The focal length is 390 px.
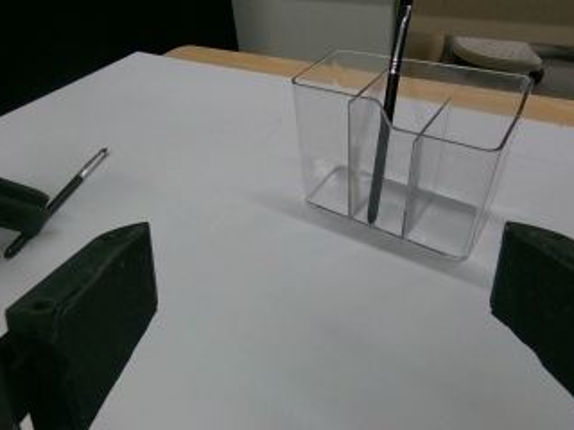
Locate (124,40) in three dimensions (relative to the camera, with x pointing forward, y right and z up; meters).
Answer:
(1.349, -0.564, 0.608)

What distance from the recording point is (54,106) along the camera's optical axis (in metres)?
0.52

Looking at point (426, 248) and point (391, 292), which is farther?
point (426, 248)

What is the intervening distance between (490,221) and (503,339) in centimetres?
9.5

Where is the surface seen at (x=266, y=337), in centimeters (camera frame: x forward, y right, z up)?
(22.7, -1.2, -7.2)

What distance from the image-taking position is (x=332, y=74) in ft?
0.90

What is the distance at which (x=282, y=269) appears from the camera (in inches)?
10.36

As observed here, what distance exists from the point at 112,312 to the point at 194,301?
0.604ft

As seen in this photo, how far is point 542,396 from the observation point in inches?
7.33

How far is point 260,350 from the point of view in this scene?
0.727 feet

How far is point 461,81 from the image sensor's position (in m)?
0.24

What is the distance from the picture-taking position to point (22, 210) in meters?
0.30

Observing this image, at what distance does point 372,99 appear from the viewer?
21.4 cm

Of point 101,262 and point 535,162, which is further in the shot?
point 535,162

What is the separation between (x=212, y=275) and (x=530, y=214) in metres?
0.23

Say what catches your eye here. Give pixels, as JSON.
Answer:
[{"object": "clear holder", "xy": [447, 180]}]

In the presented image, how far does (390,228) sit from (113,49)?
1.37m

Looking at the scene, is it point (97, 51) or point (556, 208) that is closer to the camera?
point (556, 208)
